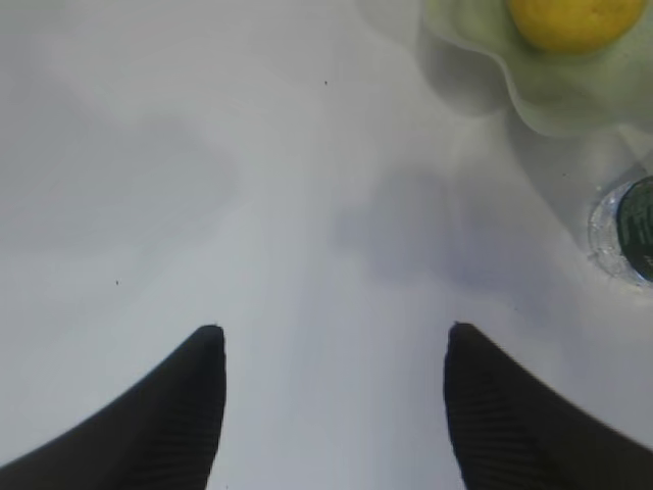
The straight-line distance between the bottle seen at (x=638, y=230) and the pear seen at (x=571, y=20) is 102 millimetres.
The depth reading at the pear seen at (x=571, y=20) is 237 millimetres.
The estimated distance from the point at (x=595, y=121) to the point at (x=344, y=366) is 171 millimetres.
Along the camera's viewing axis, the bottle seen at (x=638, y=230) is 231 millimetres out.
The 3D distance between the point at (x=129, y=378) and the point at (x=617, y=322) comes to 250 millimetres.
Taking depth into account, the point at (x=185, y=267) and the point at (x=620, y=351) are 229 millimetres apart.
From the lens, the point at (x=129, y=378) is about 244 millimetres away.
